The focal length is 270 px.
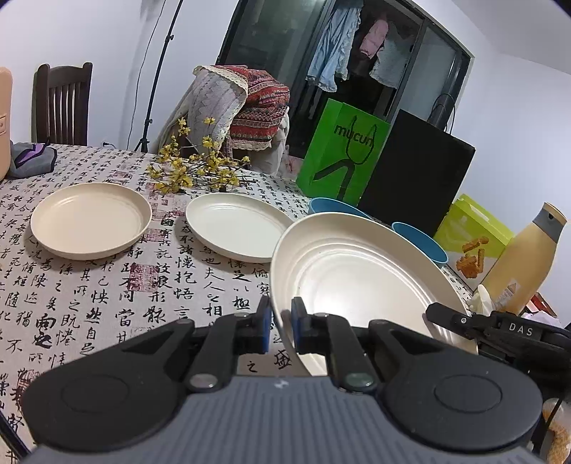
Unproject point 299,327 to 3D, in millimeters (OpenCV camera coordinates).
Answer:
(7, 37, 107)

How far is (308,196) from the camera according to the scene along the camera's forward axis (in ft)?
2.447

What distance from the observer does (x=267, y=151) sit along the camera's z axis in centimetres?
130.1

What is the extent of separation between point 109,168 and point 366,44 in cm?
283.2

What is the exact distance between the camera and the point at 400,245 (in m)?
0.257

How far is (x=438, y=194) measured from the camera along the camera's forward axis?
691mm

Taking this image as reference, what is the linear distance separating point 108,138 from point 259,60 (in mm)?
1287

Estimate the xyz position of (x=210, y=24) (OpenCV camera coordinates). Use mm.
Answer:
(-507, -1503, 1387)

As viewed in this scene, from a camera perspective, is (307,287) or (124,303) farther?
(124,303)

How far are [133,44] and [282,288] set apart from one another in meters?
1.977

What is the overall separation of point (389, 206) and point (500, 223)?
1.159 ft

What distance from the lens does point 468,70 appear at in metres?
2.037

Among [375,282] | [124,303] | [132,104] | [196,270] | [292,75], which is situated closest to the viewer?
[375,282]

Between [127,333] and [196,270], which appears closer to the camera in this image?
[127,333]

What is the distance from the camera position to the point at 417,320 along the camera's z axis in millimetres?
220

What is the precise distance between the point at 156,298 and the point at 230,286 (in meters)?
0.102

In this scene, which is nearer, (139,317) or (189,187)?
(139,317)

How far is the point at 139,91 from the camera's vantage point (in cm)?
142.3

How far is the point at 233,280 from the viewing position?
0.365 metres

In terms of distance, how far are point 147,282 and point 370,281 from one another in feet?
0.851

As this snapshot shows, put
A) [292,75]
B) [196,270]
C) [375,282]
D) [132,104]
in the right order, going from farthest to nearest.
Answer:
[292,75]
[132,104]
[196,270]
[375,282]

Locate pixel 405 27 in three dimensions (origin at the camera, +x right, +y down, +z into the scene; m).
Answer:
(1.396, -2.377, 2.075)

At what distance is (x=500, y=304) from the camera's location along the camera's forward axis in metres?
0.468
